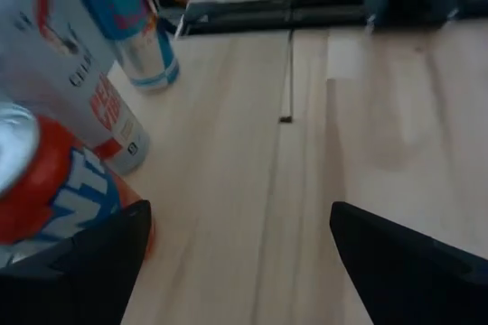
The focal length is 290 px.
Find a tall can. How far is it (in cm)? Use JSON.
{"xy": [126, 17], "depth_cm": 22.7}
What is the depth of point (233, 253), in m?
0.20
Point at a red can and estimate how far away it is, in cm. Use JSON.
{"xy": [27, 189], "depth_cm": 11.8}
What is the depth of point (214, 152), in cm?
24.5
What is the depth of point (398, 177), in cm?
34.7
